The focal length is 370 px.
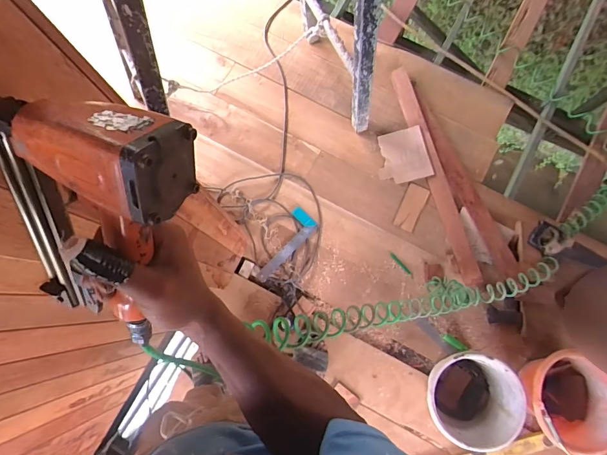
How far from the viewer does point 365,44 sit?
3.196ft

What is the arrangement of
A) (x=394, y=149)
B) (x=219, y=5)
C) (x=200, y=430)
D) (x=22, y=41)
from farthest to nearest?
1. (x=219, y=5)
2. (x=394, y=149)
3. (x=200, y=430)
4. (x=22, y=41)

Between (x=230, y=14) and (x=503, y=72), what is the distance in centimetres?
110.3

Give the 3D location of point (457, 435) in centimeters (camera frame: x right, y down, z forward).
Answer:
(43.7, 59.2, 105.3)

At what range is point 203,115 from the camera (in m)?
1.507

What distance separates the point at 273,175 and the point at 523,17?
108.3 centimetres

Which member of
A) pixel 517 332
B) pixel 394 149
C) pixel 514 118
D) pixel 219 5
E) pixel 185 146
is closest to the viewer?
pixel 185 146

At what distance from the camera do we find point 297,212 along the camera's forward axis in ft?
4.665

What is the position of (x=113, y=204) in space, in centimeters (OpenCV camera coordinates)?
(-11.9, -1.4, 23.1)

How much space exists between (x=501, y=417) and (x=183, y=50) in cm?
177.7

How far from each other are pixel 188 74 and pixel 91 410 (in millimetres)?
1285

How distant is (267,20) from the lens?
5.036 ft

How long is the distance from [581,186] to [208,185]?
4.153ft

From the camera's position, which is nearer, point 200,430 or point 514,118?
point 200,430

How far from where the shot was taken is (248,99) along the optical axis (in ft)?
5.007

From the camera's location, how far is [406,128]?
54.96 inches

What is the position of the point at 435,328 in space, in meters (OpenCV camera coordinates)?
(0.469, 0.359, 1.318)

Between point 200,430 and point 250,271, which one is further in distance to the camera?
point 250,271

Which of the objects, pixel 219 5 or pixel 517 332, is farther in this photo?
pixel 219 5

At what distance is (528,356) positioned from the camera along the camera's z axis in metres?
1.252

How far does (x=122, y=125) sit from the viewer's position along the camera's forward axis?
0.730 ft

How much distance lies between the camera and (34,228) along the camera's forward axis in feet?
1.056

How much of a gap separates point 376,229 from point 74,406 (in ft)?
3.468
